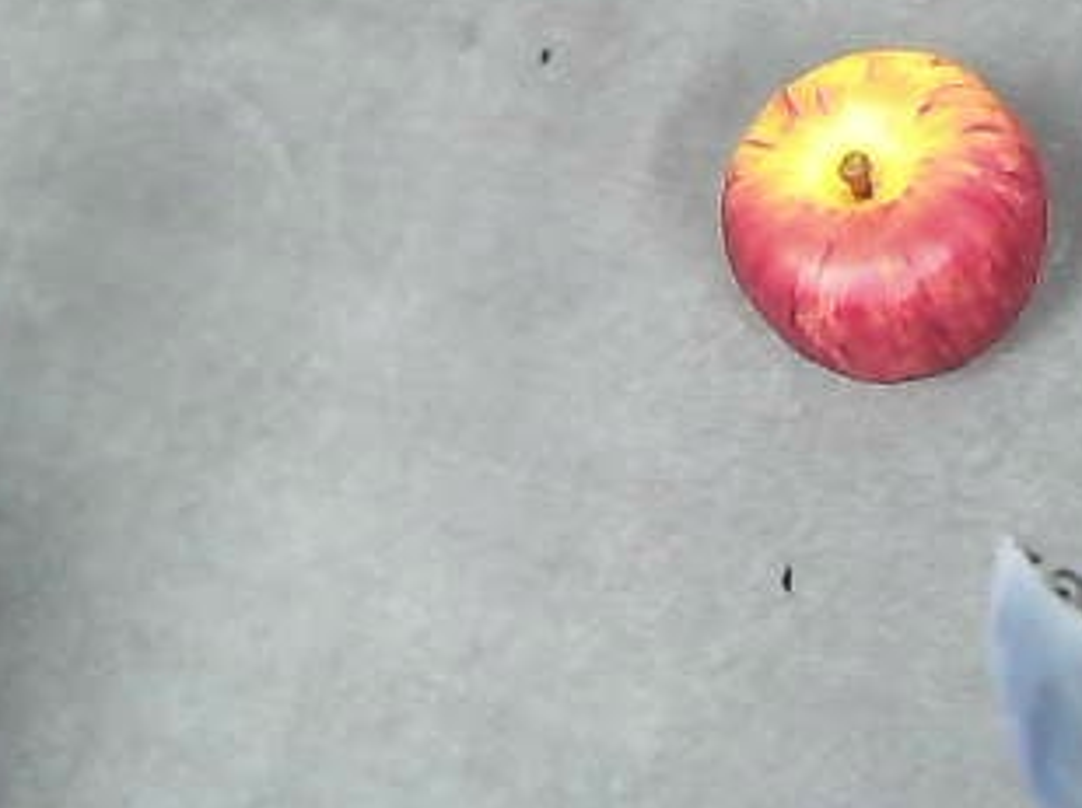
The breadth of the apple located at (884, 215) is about 7.3 centimetres.
